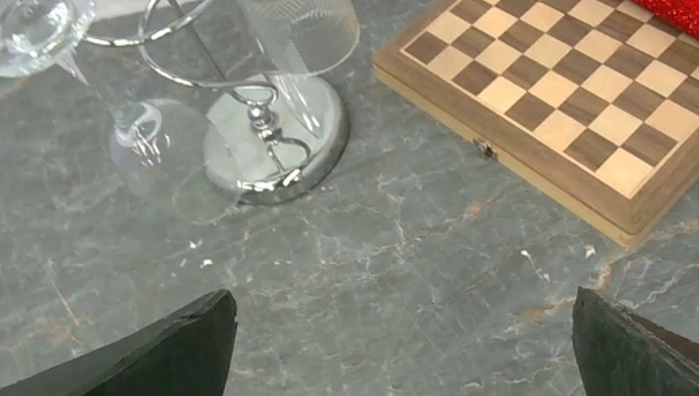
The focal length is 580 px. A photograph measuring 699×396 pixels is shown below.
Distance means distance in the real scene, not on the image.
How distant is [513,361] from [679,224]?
0.534 ft

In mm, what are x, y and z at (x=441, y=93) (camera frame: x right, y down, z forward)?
(81, -90, 507)

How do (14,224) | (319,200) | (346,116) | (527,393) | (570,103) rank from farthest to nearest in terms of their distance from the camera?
(14,224) > (346,116) > (319,200) > (570,103) > (527,393)

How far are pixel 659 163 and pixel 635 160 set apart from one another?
0.017 metres

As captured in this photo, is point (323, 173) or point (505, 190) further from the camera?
point (323, 173)

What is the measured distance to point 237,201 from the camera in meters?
0.530

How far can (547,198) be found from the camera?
17.76 inches

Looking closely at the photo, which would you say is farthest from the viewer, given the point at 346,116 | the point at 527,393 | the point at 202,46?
the point at 202,46

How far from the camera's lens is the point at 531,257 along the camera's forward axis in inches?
16.91

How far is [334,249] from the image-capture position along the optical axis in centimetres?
48.1

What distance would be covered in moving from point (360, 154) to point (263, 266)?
0.428 ft

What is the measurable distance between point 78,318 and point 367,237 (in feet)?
0.852

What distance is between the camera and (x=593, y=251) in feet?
1.371

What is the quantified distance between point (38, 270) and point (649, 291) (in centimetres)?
52.5

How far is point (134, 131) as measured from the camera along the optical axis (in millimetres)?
408

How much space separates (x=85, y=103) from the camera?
66.7 centimetres

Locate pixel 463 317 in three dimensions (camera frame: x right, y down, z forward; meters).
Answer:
(0.085, 0.088, 0.420)

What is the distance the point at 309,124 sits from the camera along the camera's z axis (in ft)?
1.748

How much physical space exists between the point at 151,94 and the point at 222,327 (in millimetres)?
552

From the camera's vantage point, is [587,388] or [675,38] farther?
[675,38]

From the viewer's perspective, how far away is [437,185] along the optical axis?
0.487 meters

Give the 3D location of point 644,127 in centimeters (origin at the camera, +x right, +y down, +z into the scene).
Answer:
(22.8, -5.5, 43.2)

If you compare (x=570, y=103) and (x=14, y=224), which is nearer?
(x=570, y=103)
